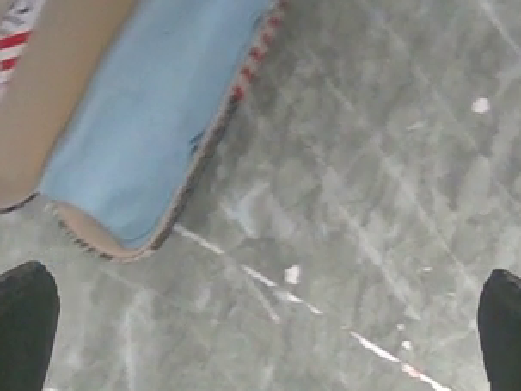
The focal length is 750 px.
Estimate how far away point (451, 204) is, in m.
0.332
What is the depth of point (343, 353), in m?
0.341
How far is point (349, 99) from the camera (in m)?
0.332
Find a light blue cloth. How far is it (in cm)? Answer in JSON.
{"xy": [116, 169], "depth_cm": 32.6}
